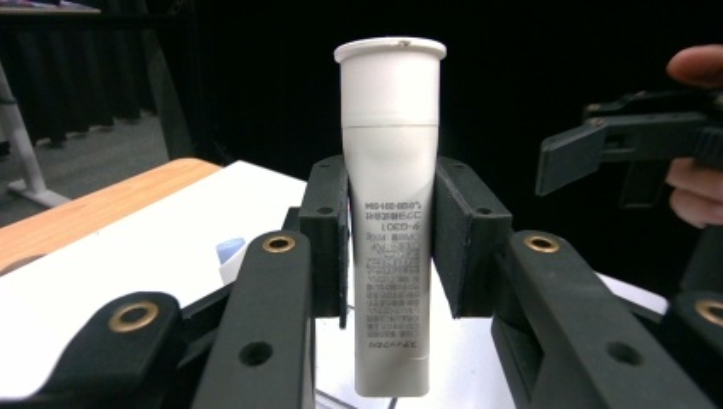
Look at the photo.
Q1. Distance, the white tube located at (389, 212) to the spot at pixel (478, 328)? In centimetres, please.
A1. 24.0 cm

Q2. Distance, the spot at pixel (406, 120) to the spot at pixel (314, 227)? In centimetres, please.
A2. 3.0 cm

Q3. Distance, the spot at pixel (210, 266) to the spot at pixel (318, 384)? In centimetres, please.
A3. 14.4 cm

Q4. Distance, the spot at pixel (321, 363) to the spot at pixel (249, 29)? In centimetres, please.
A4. 105.7 cm

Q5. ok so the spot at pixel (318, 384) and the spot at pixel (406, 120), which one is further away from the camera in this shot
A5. The spot at pixel (318, 384)

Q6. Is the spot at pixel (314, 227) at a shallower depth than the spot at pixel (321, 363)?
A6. Yes

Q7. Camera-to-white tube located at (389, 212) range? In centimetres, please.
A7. 8.4 cm

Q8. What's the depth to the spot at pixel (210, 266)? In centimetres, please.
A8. 31.7 cm

